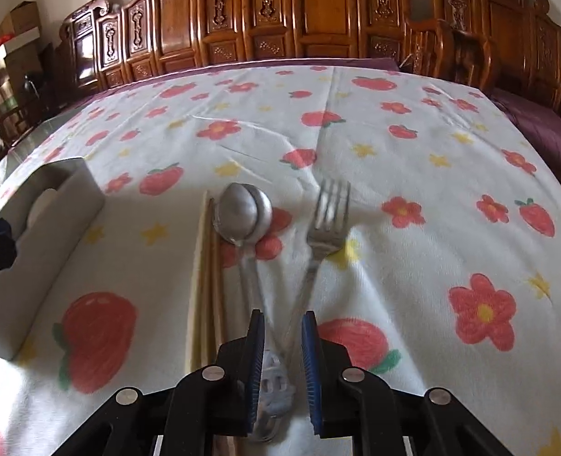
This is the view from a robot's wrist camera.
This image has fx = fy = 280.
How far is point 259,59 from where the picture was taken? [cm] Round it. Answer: Roughly 109 cm
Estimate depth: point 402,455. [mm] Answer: Roughly 42 mm
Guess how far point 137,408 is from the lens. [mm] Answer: Roughly 58 mm
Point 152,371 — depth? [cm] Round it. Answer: Roughly 14 cm
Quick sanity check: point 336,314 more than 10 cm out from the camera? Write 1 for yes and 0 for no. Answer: 1
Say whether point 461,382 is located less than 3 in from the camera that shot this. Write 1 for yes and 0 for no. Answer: 0
